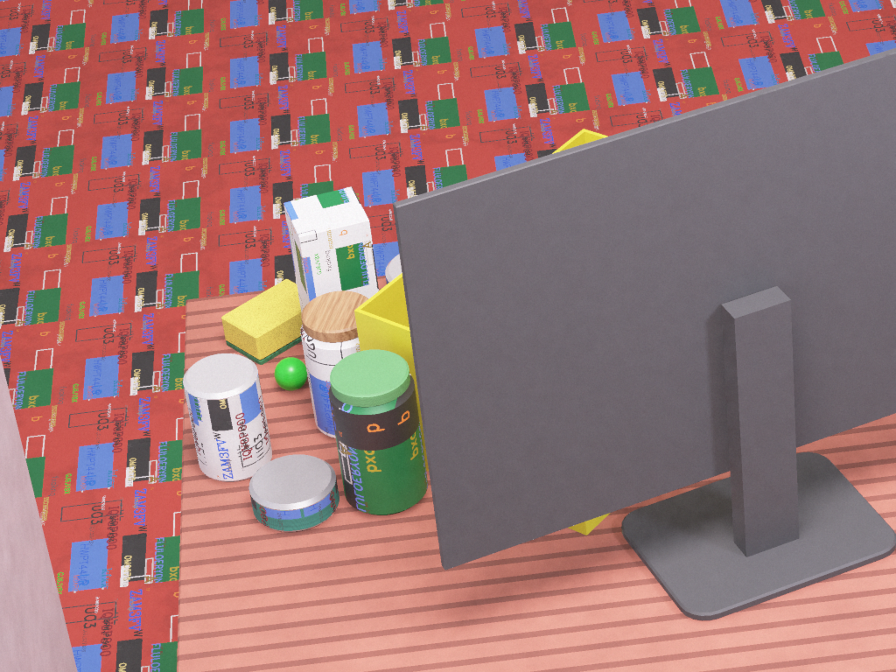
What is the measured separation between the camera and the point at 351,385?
2534 mm

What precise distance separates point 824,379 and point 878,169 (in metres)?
0.214

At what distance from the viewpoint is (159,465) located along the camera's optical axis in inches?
158.73

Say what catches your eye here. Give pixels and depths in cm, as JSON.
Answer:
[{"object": "sponge", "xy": [265, 324], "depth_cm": 282.5}, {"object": "ball", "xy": [290, 374], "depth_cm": 276.5}]

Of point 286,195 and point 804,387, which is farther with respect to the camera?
point 286,195

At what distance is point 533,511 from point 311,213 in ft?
1.508

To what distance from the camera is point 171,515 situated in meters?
3.929

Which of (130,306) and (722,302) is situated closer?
(722,302)

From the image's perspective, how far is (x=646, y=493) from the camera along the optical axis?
2.431 meters

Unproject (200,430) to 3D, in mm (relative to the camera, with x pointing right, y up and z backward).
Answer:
(-242, -92, -2641)

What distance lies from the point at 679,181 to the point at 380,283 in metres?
0.726

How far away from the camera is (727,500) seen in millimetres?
2554

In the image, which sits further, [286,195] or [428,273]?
[286,195]

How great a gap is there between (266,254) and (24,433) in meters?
0.565

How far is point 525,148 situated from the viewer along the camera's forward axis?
4663mm

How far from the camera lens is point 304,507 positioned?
2578 millimetres

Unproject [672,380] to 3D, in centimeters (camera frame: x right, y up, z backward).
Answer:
(19.8, -3.9, -237.4)

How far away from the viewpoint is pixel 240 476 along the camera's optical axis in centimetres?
266.4
